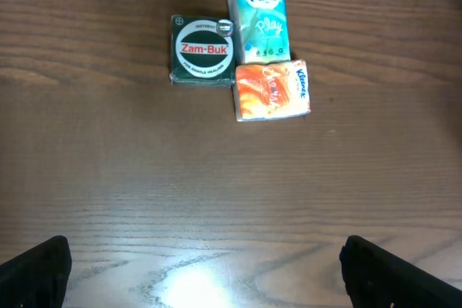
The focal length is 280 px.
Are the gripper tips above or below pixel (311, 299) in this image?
In the image, the gripper tips are above pixel (311, 299).

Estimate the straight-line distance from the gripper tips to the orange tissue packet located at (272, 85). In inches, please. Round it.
8 in.

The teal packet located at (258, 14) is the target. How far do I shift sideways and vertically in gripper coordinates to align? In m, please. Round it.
Shift 0.05 m to the right and 0.08 m up.

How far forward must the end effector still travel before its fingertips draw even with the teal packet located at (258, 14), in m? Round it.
About 0.23 m, forward only.

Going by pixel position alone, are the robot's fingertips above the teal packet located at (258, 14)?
No.

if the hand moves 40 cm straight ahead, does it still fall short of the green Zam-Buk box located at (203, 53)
No

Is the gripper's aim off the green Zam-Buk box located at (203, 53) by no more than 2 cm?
No

